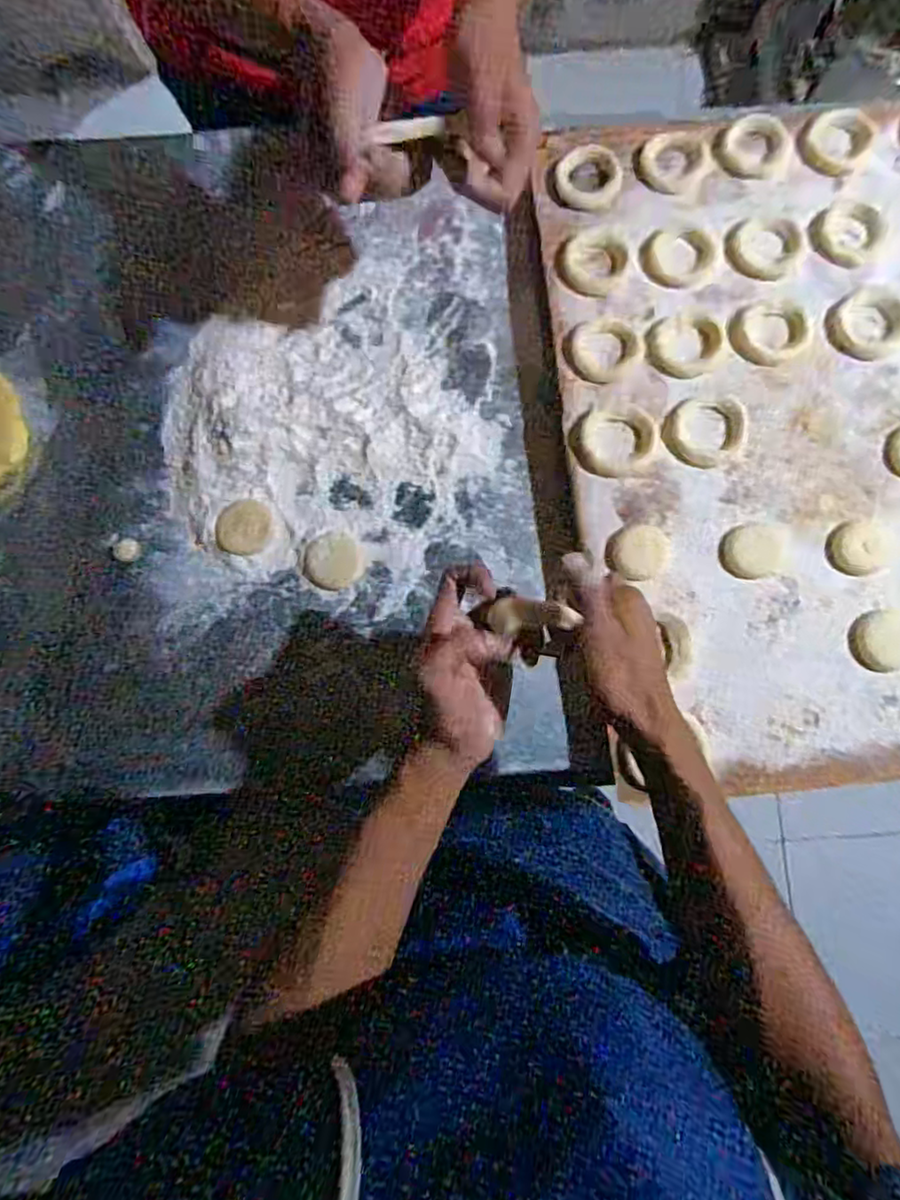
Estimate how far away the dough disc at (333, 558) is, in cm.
58.2
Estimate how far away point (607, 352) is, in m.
0.574
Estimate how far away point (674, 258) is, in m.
0.586
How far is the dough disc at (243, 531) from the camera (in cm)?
58.3
